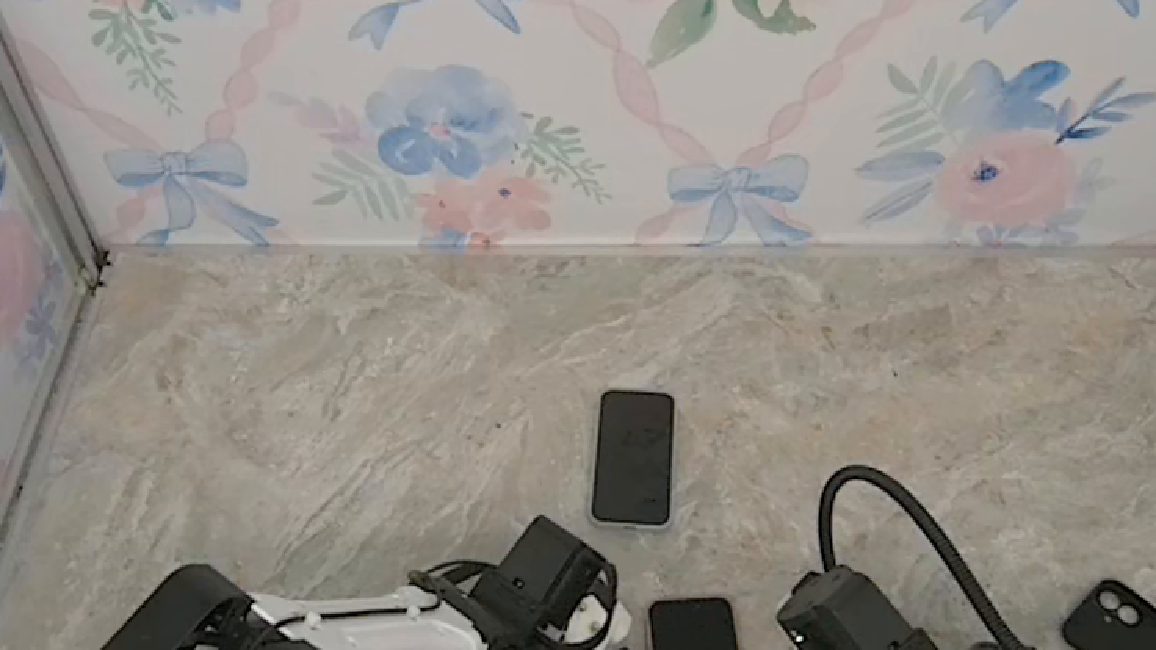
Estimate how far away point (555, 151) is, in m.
1.18
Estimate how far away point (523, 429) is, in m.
1.10
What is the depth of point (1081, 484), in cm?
105.6
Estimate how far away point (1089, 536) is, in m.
1.02
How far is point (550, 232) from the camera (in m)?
1.26
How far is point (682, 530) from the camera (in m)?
1.03
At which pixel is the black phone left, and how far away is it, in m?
(633, 444), 1.073 m
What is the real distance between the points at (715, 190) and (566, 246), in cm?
17.0
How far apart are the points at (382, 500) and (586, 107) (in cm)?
42.4
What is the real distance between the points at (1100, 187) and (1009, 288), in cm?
14.2
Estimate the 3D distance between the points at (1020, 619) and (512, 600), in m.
0.46
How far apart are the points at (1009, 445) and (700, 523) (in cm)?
30.5
